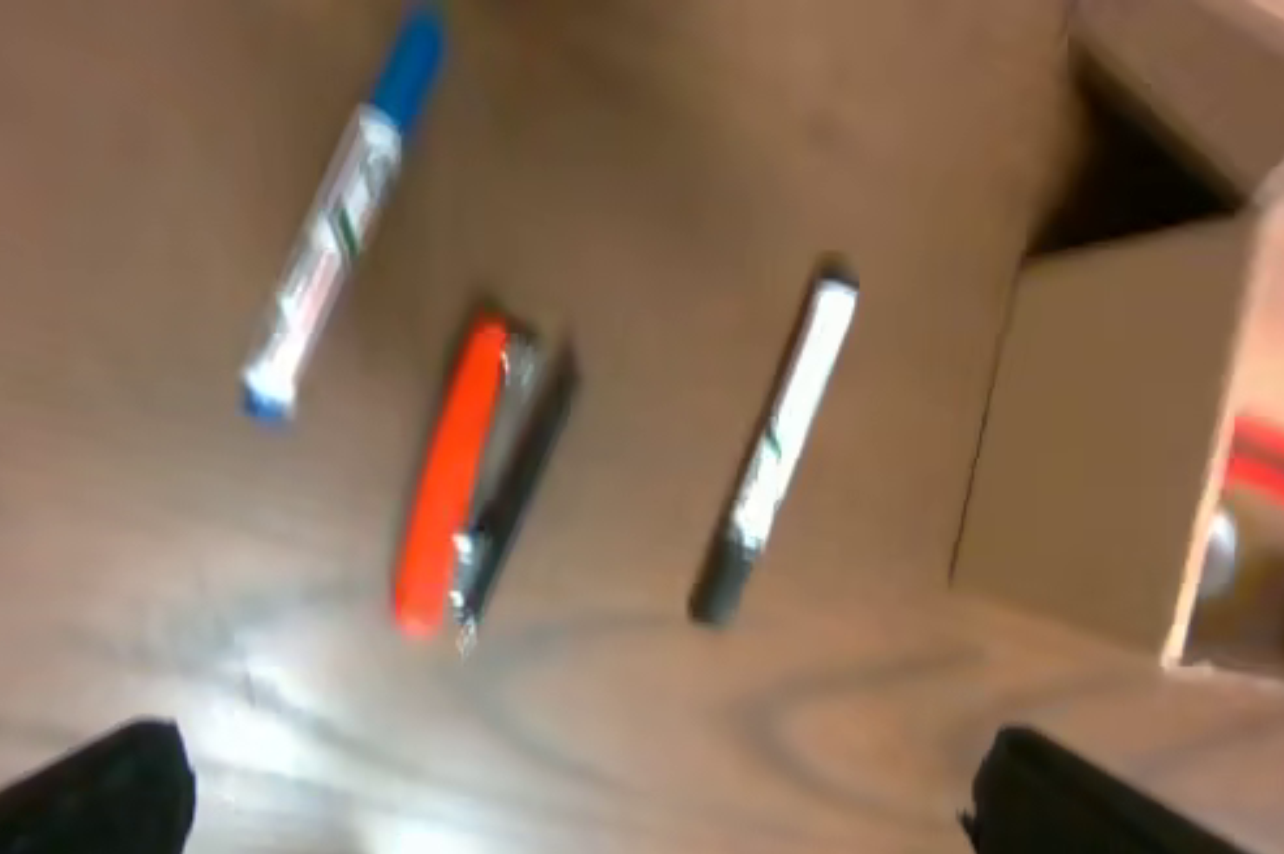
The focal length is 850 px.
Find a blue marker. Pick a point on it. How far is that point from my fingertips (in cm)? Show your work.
Where the fingertips would meet: pixel (567, 769), depth: about 9.5 cm
Blue marker: pixel (337, 225), depth: about 26.3 cm
Ahead = object depth - fingertip depth = 26.3 - 9.5 = 16.8 cm
Right of the fingertips: about -7.3 cm
Down from the fingertips: about -11.0 cm
Straight-line distance = sqrt(ahead^2 + right^2 + down^2) = sqrt(16.8^2 + (-7.3)^2 + (-11.0)^2) = 21.4 cm
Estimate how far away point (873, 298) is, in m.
0.324
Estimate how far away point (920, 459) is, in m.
0.334
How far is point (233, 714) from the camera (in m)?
0.284
